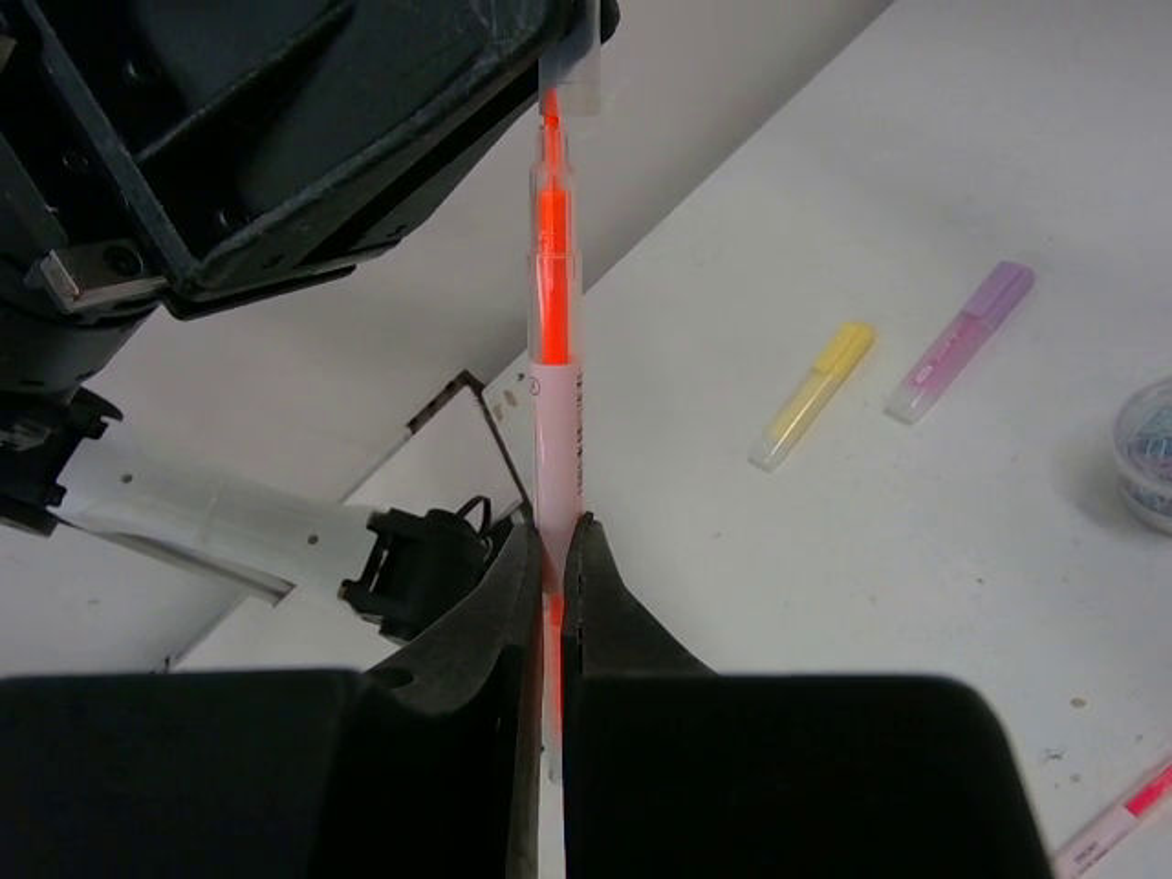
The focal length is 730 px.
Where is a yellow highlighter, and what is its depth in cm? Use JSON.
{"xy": [815, 394], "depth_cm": 48.5}
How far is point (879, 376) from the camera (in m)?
0.47
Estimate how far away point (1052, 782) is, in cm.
31.7
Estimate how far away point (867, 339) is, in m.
0.48
